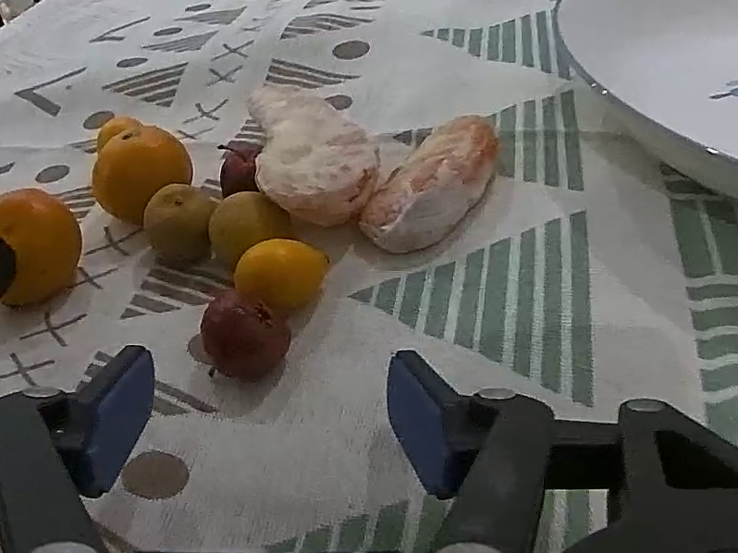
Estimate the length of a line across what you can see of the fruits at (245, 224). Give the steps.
Real size ≈ 2.5 cm
Opposite edges: (211, 245), (276, 206)
Size in pixels = √((276 − 211)² + (245 − 206)²) = 76 px
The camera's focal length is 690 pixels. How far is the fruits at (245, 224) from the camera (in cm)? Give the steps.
Distance = focal length × real size / size in pixels = 690 × 2.5 / 76 = 22.7 cm
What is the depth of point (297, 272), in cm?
20.1
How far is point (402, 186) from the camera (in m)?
0.220
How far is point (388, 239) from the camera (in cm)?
21.5
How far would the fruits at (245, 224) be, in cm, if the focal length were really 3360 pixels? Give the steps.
Distance = focal length × real size / size in pixels = 3360 × 2.5 / 76 = 110.5 cm
